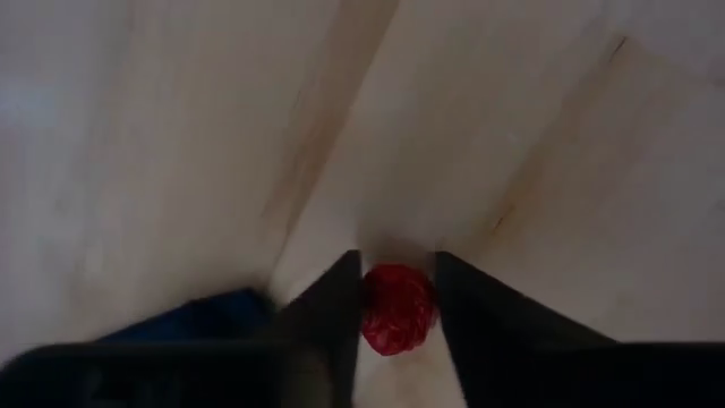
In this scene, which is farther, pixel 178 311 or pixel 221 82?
pixel 178 311

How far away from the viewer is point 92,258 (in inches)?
5.47

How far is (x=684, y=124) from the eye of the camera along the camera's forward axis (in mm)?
90

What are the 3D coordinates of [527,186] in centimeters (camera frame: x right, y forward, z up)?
(4.5, 10.2, 0.6)

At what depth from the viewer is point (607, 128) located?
0.093m

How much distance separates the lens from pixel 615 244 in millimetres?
104

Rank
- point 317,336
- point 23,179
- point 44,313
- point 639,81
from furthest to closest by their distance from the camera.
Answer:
1. point 44,313
2. point 23,179
3. point 639,81
4. point 317,336

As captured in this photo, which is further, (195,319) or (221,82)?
(195,319)

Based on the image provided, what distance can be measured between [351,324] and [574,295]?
74 mm

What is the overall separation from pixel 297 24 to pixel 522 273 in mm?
97

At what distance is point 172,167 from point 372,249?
7.0 cm

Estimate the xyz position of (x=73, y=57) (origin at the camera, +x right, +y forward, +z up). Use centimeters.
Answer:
(-8.8, 10.9, 4.5)

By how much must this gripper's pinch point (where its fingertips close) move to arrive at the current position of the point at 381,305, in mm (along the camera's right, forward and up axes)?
(-6, -7, -8)

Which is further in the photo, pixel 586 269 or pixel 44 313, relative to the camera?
pixel 44 313

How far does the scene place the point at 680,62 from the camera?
3.36 inches

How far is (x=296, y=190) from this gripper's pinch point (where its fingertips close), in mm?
40

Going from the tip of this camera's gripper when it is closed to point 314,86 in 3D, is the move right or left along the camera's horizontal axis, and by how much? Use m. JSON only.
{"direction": "left", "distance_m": 0.024}

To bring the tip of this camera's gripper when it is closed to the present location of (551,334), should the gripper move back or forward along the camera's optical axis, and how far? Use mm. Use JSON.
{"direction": "back", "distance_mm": 50}

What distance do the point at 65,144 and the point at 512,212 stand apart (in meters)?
0.146

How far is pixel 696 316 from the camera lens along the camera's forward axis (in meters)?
0.109

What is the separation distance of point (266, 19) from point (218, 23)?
0.014 metres

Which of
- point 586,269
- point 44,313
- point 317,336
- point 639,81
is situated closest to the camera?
point 317,336

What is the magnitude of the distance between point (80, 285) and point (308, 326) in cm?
13.3

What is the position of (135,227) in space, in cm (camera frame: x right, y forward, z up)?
(-8.2, 13.0, -0.7)

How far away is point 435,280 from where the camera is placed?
0.355 ft

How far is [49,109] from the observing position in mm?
117

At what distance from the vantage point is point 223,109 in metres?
0.108
